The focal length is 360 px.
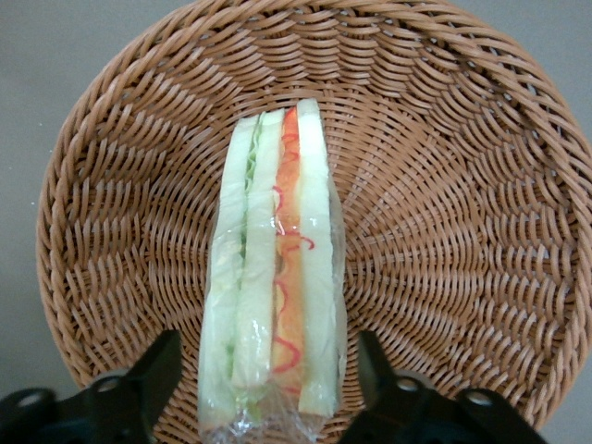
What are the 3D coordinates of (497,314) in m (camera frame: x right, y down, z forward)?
(0.120, 0.053, 0.215)

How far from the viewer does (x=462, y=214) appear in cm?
21.4

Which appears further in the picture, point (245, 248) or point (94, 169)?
point (94, 169)

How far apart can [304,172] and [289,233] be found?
3.1cm

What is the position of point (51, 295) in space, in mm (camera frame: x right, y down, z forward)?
(-137, 38, 197)

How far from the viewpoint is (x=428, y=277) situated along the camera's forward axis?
0.721 ft

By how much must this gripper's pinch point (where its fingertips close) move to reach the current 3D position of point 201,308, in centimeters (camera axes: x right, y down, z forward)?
(-5.2, 0.1, 7.3)

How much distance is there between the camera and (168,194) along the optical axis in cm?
22.4

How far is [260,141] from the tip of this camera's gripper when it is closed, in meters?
0.096

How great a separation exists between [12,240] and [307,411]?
24.7 centimetres

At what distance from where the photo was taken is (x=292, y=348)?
0.393 feet

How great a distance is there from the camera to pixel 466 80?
169mm

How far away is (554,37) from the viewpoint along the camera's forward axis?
206mm

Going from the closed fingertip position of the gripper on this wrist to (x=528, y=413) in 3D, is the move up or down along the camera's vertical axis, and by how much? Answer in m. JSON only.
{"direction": "down", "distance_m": 0.046}

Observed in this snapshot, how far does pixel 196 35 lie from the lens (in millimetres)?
164

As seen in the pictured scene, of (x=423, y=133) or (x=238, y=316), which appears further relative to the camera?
(x=423, y=133)

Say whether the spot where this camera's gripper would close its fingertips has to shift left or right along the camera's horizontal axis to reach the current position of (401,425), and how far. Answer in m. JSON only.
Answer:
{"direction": "right", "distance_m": 0.037}

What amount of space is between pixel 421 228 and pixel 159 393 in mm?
163

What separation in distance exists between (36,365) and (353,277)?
24.5 cm

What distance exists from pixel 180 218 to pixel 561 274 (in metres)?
0.216

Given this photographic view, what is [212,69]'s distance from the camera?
185mm

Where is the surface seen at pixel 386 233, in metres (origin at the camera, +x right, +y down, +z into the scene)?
(0.053, 0.004, 0.217)

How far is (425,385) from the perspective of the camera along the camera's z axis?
0.111m

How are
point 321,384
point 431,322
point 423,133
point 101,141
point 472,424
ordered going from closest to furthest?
point 472,424 < point 321,384 < point 101,141 < point 423,133 < point 431,322

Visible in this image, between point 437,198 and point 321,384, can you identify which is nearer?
point 321,384

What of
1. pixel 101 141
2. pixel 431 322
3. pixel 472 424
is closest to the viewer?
pixel 472 424

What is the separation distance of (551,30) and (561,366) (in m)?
0.186
